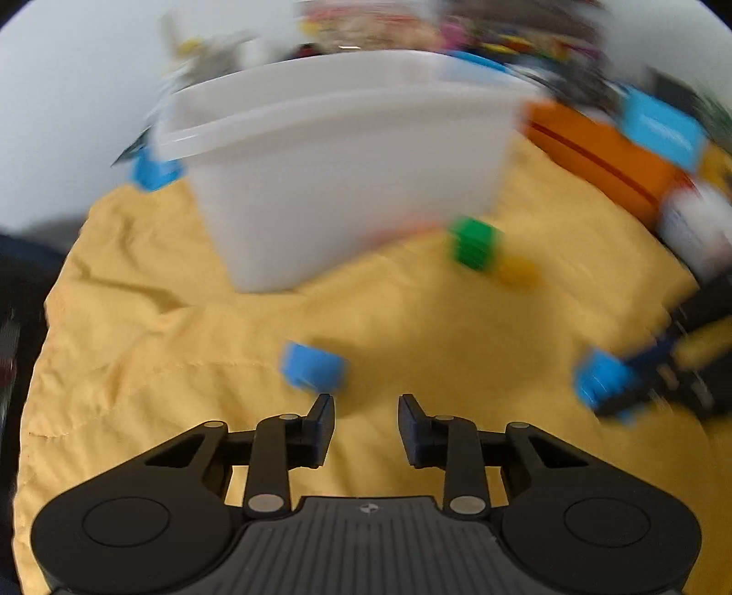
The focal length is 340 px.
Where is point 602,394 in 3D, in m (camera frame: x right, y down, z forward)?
(0.122, 0.035, 0.142)

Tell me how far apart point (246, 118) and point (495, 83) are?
0.209m

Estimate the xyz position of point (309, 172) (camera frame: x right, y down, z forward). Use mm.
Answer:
(-30, -82, 168)

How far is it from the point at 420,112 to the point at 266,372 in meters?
0.171

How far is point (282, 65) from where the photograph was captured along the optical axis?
8.95 inches

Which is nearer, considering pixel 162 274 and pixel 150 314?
pixel 150 314

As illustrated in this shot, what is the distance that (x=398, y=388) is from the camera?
178 millimetres

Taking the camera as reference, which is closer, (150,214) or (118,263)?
(118,263)

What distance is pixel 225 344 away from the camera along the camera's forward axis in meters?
0.190

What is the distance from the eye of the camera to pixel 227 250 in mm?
189

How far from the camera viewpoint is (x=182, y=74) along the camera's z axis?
14.03 inches

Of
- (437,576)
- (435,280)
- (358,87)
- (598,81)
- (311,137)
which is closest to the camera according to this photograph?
(437,576)

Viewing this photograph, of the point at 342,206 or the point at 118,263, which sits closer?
the point at 342,206

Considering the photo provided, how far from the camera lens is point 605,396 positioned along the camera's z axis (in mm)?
140

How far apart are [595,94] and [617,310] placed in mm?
333

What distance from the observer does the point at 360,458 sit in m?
0.155

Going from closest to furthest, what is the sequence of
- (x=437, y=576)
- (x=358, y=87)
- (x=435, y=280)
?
(x=437, y=576) < (x=435, y=280) < (x=358, y=87)

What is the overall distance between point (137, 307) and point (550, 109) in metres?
0.511

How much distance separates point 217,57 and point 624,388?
25.77 inches

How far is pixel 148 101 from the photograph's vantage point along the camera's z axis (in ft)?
1.511

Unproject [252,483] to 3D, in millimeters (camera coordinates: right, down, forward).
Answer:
(-25, 34, 66)

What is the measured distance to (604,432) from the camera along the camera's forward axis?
148 millimetres

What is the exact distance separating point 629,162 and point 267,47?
0.558 meters
